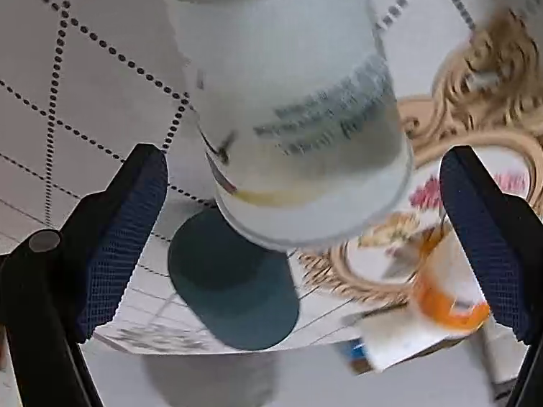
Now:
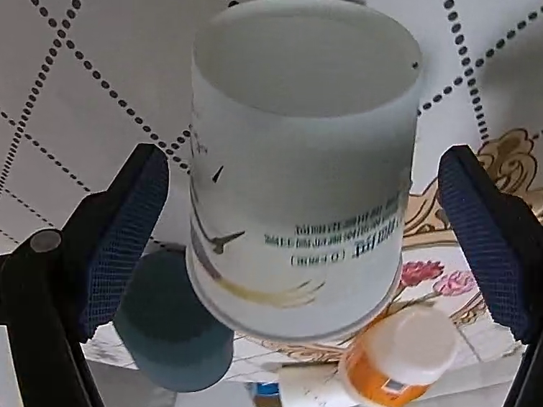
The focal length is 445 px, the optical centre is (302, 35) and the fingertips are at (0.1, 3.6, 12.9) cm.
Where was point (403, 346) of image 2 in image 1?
[459, 264]
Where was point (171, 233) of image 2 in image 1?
[202, 186]
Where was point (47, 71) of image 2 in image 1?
[61, 53]
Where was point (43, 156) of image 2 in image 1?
[78, 139]
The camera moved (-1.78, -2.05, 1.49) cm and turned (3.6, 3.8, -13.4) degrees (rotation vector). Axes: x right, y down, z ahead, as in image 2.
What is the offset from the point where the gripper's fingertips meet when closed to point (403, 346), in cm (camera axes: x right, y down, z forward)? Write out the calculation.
Match in image 1: (459, 264)
Lens distortion: too large to triangulate
Depth ~ 27.7 cm
Right of the camera ~ 7.8 cm
Down from the camera ~ 24.2 cm
Offset = (right, down, depth) - fingertips = (7.8, 24.2, 27.7) - (0.1, 3.6, 12.9) = (7.7, 20.6, 14.8) cm
Would the fingertips close on that exact spot? no
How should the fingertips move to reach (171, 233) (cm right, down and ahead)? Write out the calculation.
Match in image 1: (202, 186)
Lens distortion: too large to triangulate
Depth ~ 21.0 cm
Right of the camera ~ -6.9 cm
Down from the camera ~ 10.4 cm
Offset = (right, down, depth) - fingertips = (-6.9, 10.4, 21.0) - (0.1, 3.6, 12.9) = (-7.0, 6.8, 8.1) cm
Would the fingertips close on that exact spot? no
